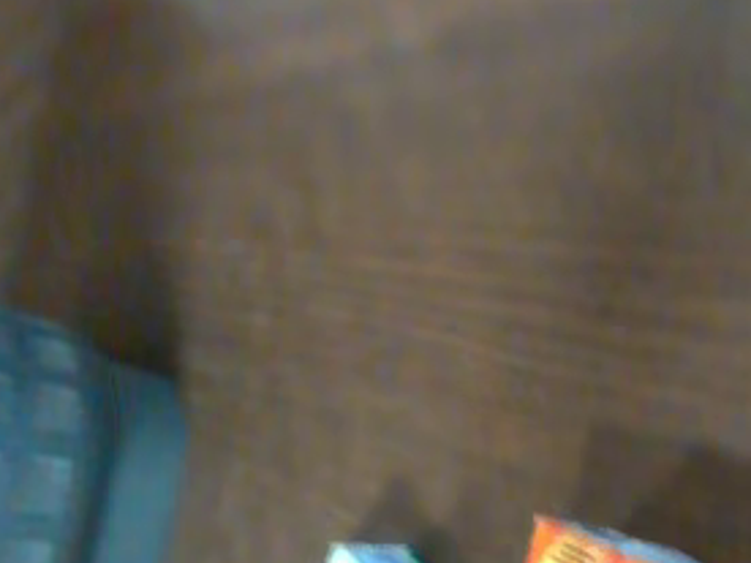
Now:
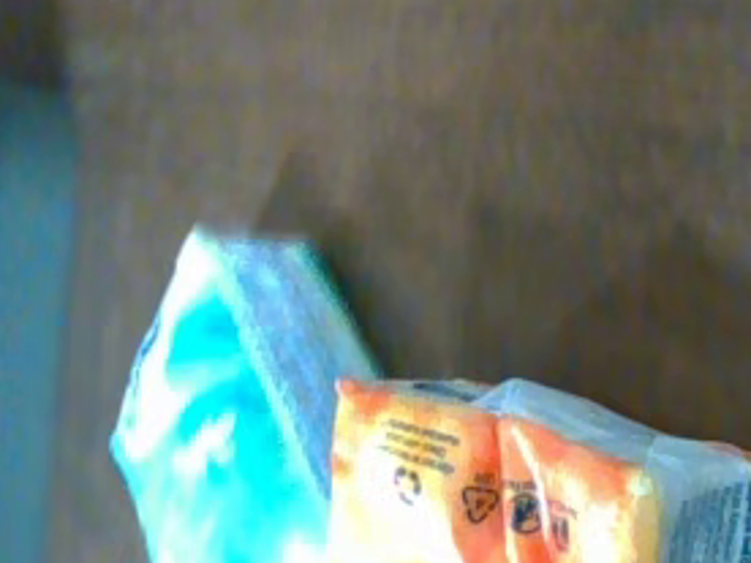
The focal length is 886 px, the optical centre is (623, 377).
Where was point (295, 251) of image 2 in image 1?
[404, 552]
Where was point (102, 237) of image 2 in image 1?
[206, 503]
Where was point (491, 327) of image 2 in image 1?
out of view
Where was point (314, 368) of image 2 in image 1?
out of view
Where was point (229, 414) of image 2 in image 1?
out of view
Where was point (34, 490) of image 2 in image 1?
out of view
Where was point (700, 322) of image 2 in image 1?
out of view
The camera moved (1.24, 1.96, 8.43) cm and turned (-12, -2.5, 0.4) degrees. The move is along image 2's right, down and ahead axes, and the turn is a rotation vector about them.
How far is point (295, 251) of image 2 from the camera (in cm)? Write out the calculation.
Same point in image 1: (404, 552)
Lens distortion: small
With the camera's turn undone = (404, 552) rotated by (12, 2.5, -0.4) degrees = (449, 365)
Parallax in x = 449 − 295 = 154 px
Pixels from centre = 449 − 623 = -174 px
Depth = (focal length × move right − pixels from centre × move ahead) ÷ parallax = (886 × 1.24 − (-174) × 8.43) ÷ 154 = (1098.64 − (-1466.82)) ÷ 154 = 2565.46 ÷ 154 = 16.7 cm
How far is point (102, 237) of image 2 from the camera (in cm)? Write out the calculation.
Same point in image 1: (206, 503)
Lens distortion: small
With the camera's turn undone = (206, 503) rotated by (12, 2.5, -0.4) degrees = (256, 319)
Parallax in x = 256 − 102 = 154 px
Pixels from centre = 256 − 623 = -367 px
Depth = (focal length × move right − pixels from centre × move ahead) ÷ parallax = (886 × 1.24 − (-367) × 8.43) ÷ 154 = (1098.64 − (-3093.81)) ÷ 154 = 4192.45 ÷ 154 = 27.2 cm
